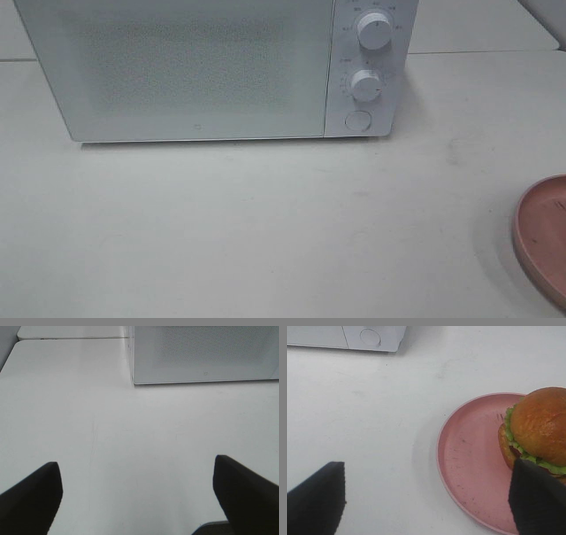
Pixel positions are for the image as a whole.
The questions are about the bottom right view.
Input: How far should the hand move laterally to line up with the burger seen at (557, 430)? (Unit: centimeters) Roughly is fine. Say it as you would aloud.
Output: right by fourteen centimetres
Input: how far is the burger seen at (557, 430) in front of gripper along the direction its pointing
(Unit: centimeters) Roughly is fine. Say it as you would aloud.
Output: eighteen centimetres
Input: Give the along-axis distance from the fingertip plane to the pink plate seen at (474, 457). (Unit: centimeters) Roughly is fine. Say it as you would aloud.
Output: twenty-five centimetres
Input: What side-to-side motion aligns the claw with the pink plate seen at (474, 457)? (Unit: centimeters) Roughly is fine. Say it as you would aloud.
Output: right by seven centimetres
